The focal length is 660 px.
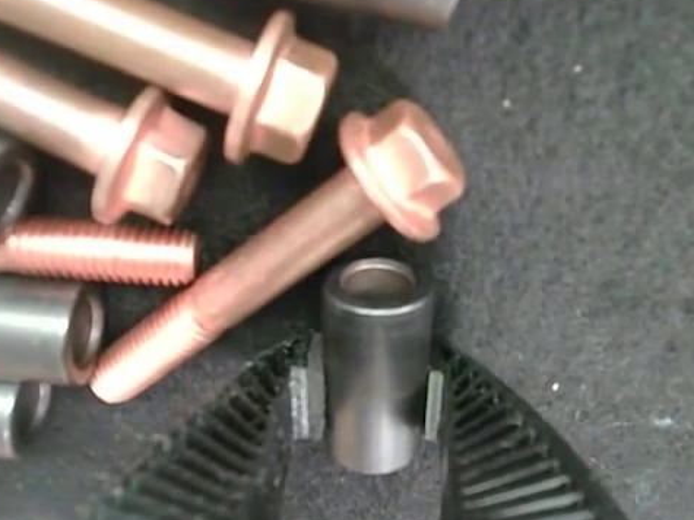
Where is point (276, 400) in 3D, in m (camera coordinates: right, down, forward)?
(-0.011, 0.023, 0.107)

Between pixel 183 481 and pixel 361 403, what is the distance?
0.111ft

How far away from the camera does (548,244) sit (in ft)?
0.373

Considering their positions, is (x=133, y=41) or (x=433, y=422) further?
(x=433, y=422)

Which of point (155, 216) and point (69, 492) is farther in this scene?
point (69, 492)

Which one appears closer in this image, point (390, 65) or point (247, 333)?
point (390, 65)

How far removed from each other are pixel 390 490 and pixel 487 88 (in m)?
0.090

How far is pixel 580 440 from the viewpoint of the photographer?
135 mm

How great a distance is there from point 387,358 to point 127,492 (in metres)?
0.043

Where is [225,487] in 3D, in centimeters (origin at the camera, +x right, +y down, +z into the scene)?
(-1.6, 3.1, 9.1)

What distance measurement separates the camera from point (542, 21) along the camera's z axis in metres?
0.097

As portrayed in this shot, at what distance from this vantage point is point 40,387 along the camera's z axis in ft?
0.436

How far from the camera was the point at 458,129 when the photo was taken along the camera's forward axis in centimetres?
10.6

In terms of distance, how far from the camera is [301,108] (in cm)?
9.2

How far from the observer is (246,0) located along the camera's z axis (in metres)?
0.100

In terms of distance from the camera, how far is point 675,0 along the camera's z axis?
94mm

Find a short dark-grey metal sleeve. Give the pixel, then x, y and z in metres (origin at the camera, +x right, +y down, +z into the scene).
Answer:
(377, 362), at (0.005, 0.017, 0.109)

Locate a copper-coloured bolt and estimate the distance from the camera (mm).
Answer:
(328, 237), 106 mm

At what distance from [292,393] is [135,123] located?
0.052 meters
